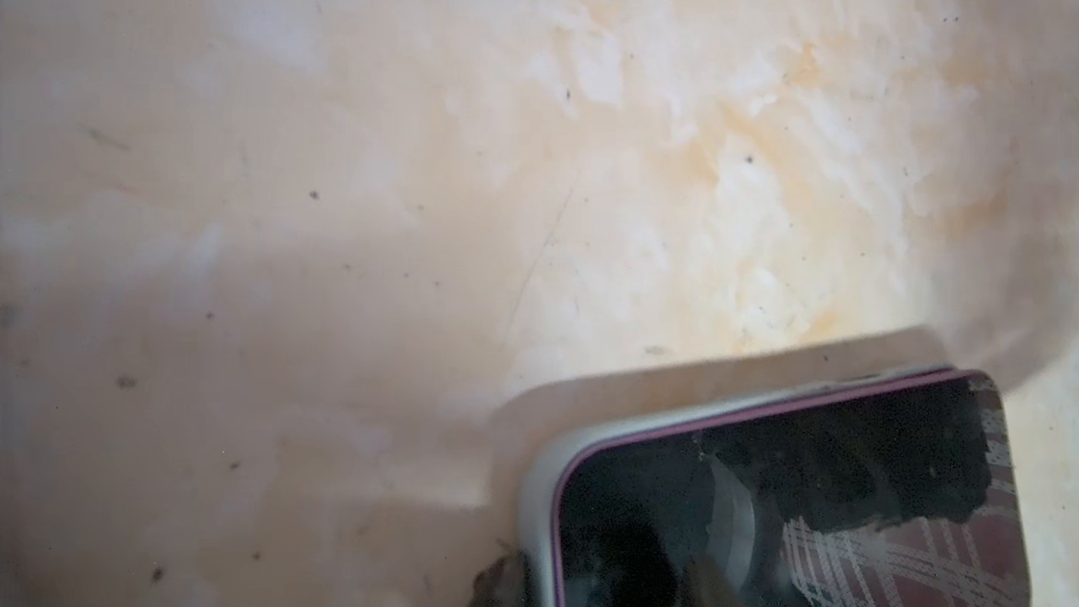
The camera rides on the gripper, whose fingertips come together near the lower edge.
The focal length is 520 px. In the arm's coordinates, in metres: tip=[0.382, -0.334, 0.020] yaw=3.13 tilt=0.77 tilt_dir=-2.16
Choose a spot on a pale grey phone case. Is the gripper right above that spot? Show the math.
Pale grey phone case: at (537, 500)
Where the gripper would land: (599, 592)
Error right in the picture ≈ -0.010 m
Error up in the picture ≈ 0.015 m
Picture right, in the arm's axes = (cos(yaw), sin(yaw)) = (cos(3.13), sin(3.13)) = (-1.000, 0.012)
Picture up, in the arm's axes = (-sin(yaw), cos(yaw)) = (-0.012, -1.000)
Move = error right × picture right + error up × picture up = -0.010 × (-1.000, 0.012) + 0.015 × (-0.012, -1.000) = (0.010, -0.015) m
New position = tip + move = (0.382, -0.334) + (0.010, -0.015) = (0.392, -0.349) m
Length of the move = √(0.010² + (-0.015)²) = 0.018 m
Lined up (within 0.02 m)? 0.018 < 0.02, so yes
